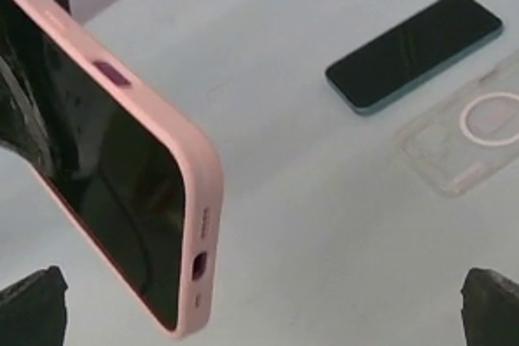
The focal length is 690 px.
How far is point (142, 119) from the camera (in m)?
0.19
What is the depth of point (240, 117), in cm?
62.6
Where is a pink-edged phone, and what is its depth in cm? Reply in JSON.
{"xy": [144, 200], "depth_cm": 20.3}
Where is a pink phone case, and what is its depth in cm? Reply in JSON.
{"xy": [198, 159], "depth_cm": 18.0}
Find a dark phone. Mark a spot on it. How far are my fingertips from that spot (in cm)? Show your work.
Where the fingertips would meet: at (264, 280), depth ≈ 14.9 cm
Dark phone: at (455, 25), depth ≈ 59.0 cm
Forward = object depth - fingertip depth = 59.0 - 14.9 = 44.1 cm
Right of the fingertips ≈ 16.1 cm
Down from the fingertips ≈ -17.0 cm
Straight-line distance = √(forward² + right² + down²) = √(44.1² + 16.1² + (-17.0)²) = 49.9 cm
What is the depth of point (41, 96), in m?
0.25
